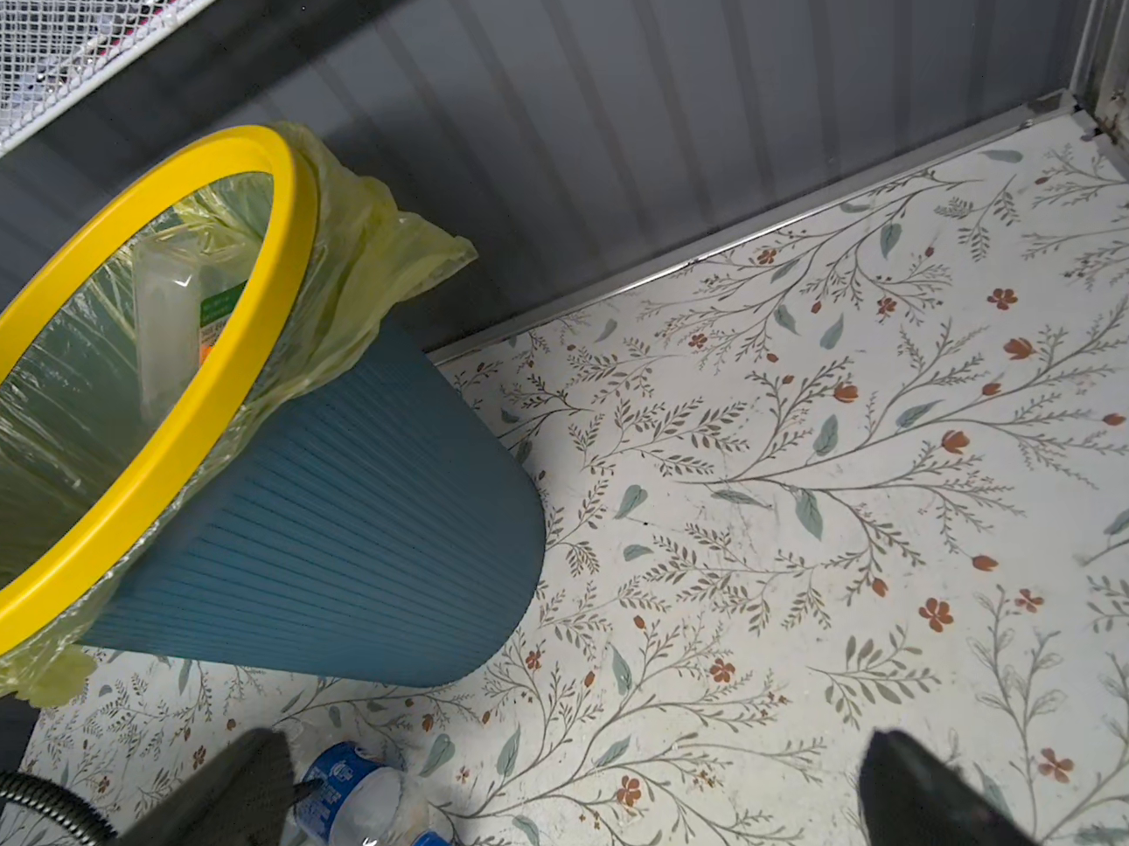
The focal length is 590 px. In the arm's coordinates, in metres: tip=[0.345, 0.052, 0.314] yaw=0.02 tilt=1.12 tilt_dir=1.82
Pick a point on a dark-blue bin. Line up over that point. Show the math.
Dark-blue bin: at (354, 558)
Spot straight below the gripper: (803, 831)
Error right in the picture: about -0.176 m
Error up in the picture: about 0.110 m
Picture right, in the arm's axes = (cos(yaw), sin(yaw)) = (cos(0.02), sin(0.02)) = (1.000, 0.020)
Picture up, in the arm's axes = (-sin(yaw), cos(yaw)) = (-0.020, 1.000)
Move = error right * picture right + error up * picture up = -0.176 * (1.000, 0.020) + 0.110 * (-0.020, 1.000) = (-0.178, 0.106) m
New position = tip + move = (0.345, 0.052) + (-0.178, 0.106) = (0.167, 0.158) m
Distance to move = sqrt((-0.178)^2 + 0.106^2) = 0.207 m
Lined up before moving (within 0.02 m)? 0.207 >= 0.02, so no
